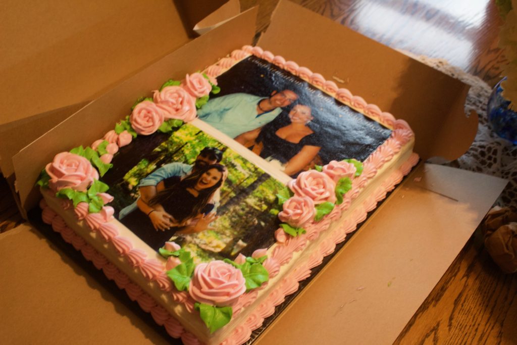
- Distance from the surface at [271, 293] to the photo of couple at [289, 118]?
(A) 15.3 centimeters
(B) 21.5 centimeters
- B
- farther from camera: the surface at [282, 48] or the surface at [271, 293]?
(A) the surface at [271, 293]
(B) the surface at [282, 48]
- B
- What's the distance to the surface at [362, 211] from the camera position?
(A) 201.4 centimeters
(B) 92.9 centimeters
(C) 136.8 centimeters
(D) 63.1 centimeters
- B
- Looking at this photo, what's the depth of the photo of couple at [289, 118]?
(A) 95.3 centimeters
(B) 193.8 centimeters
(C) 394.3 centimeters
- A
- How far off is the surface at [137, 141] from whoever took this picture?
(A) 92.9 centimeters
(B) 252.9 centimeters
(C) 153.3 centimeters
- A
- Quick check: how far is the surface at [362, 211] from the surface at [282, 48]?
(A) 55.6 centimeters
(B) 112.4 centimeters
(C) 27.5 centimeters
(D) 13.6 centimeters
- C
